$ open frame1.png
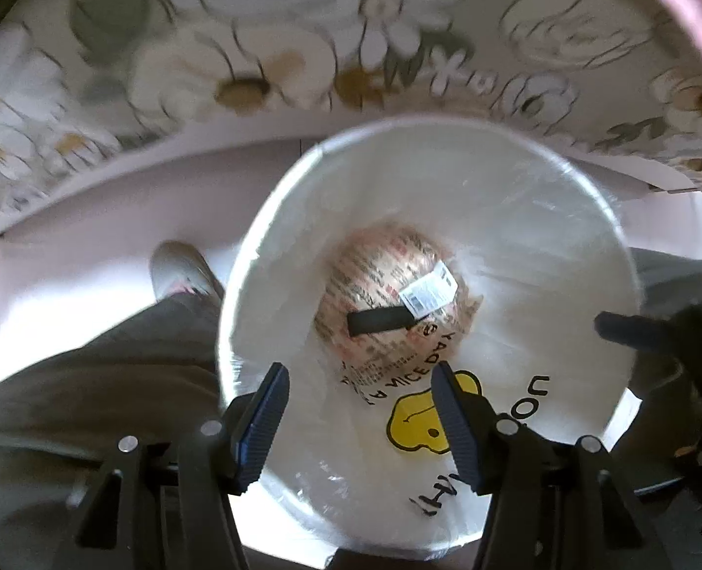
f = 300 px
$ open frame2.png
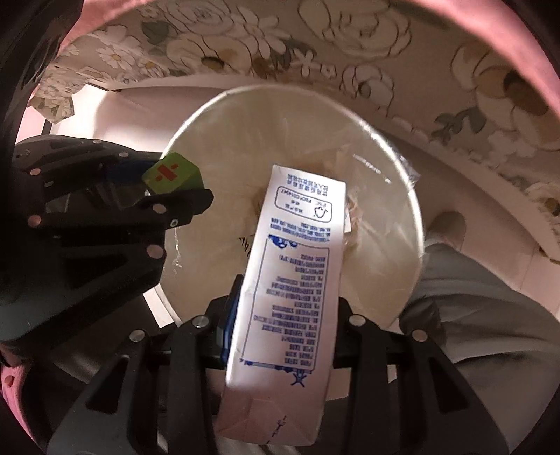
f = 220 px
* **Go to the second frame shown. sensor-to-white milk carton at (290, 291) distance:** 77 mm.
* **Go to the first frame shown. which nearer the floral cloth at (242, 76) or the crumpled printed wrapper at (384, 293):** The floral cloth.
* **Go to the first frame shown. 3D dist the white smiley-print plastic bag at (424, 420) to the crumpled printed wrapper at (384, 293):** 180 mm.
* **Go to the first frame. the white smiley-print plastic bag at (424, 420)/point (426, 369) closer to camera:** The white smiley-print plastic bag at (424, 420).
